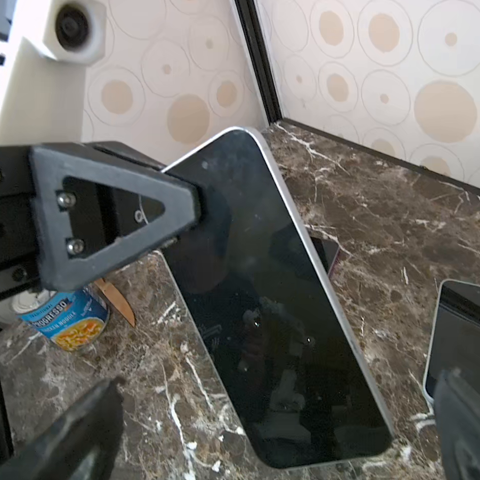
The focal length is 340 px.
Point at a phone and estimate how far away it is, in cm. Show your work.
Pixel: (246, 269)
Endpoints: (192, 151), (334, 461)
Apparent size = √((334 - 192)² + (461 - 151)²) = 341 px
Actual size ≈ 14.9 cm
Depth = focal length × actual size / apparent size = 340 × 14.9 / 341 = 14.9 cm
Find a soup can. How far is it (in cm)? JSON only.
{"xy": [70, 315], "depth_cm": 49.0}
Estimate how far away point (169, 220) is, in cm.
15.3
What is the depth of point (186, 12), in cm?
68.0
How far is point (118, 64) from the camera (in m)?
0.63
